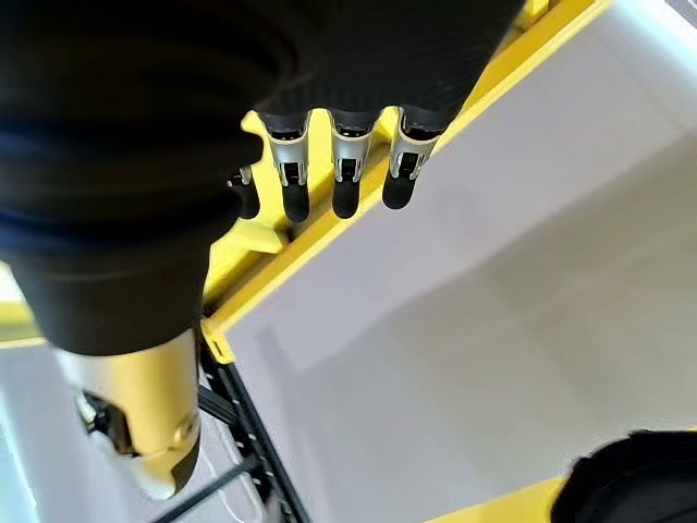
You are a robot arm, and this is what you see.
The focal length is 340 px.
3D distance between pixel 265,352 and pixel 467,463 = 47.8 centimetres.
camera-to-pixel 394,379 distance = 69.3 centimetres.
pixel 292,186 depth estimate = 16.3 centimetres.
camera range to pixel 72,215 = 5.0 centimetres.
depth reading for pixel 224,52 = 4.9 centimetres.
